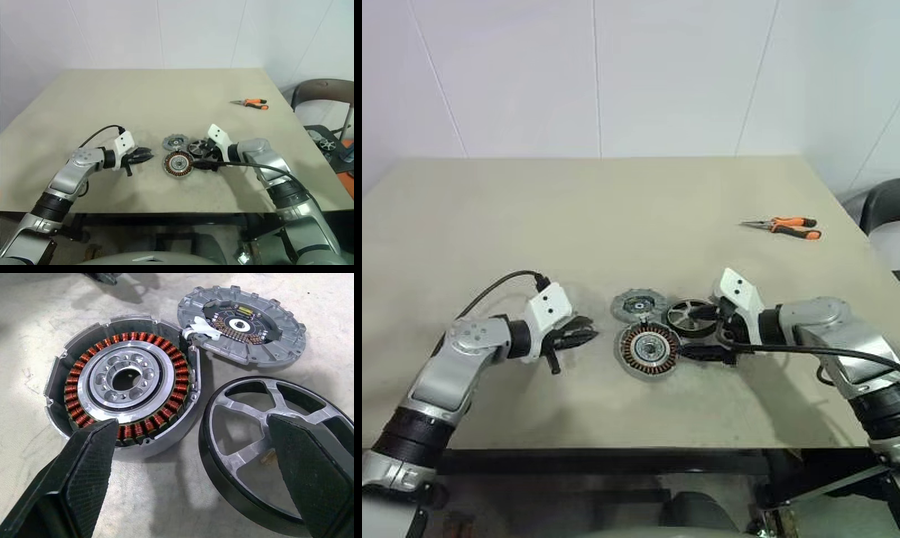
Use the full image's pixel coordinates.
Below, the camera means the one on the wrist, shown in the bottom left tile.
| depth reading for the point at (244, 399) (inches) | 6 |
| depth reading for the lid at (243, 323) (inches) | 6 |
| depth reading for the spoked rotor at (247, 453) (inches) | 4 |
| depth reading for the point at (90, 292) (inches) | 8 |
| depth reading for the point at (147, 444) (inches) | 4 |
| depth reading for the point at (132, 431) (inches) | 4 |
